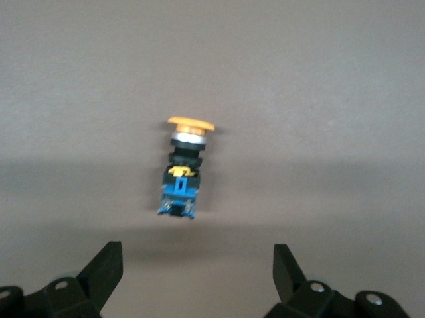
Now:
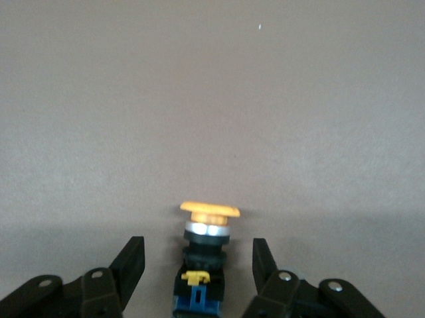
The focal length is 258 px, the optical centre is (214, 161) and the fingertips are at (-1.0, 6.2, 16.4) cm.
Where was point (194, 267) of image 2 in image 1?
[178, 164]
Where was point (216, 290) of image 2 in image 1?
[194, 181]
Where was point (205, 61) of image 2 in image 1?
out of view
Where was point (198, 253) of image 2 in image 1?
[181, 155]
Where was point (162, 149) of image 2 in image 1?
[151, 72]
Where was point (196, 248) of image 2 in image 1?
[180, 152]
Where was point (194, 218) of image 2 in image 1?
[179, 130]
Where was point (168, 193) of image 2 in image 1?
[156, 110]
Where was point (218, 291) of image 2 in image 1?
[196, 181]
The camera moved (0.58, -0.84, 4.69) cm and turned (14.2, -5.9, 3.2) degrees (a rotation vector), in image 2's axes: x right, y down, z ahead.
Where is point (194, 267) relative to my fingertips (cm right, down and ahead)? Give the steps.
Same point in image 1: (178, 164)
Lens distortion: small
Without the rotation = (178, 164) rotated by (-14.2, 5.9, -3.2) degrees = (206, 231)
Parallax in y = 231 - 267 = -36 px
Pixels from centre = 231 - 161 = 70 px
Depth = (focal length * move down - pixels from centre * move ahead) / parallax = (258 * (-0.84) - 70 * 4.69) / (-36) = (-216.72 - 328.3) / (-36) = -545.02 / (-36) = 15.1 cm
Right of the camera = (x - centre x) * depth / focal length = (194 - 214) * 15.1 / 258 = -1.2 cm
Down from the camera = (y - centre y) * depth / focal length = (267 - 161) * 15.1 / 258 = 6.2 cm
From the fingertips = (right, down, depth) - fingertips = (-1.2, 6.2, 15.1) - (-1.0, 6.2, 16.4) = (-0.2, 0.0, -1.3) cm
Between the fingers? yes
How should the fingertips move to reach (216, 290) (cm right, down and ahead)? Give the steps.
Same point in image 1: (194, 181)
Lens distortion: small
Without the rotation = (194, 181) rotated by (-14.2, 5.9, -3.2) degrees = (223, 248)
Parallax in y = 248 - 290 = -42 px
Pixels from centre = 248 - 161 = 87 px
Depth = (focal length * move down - pixels from centre * move ahead) / parallax = (258 * (-0.84) - 87 * 4.69) / (-42) = (-216.72 - 408.03) / (-42) = -624.75 / (-42) = 14.9 cm
Right of the camera = (x - centre x) * depth / focal length = (216 - 214) * 14.9 / 258 = 0.1 cm
Down from the camera = (y - centre y) * depth / focal length = (290 - 161) * 14.9 / 258 = 7.5 cm
From the fingertips = (right, down, depth) - fingertips = (0.1, 7.5, 14.9) - (-1.0, 6.2, 16.4) = (1.1, 1.3, -1.5) cm
Between the fingers? maybe
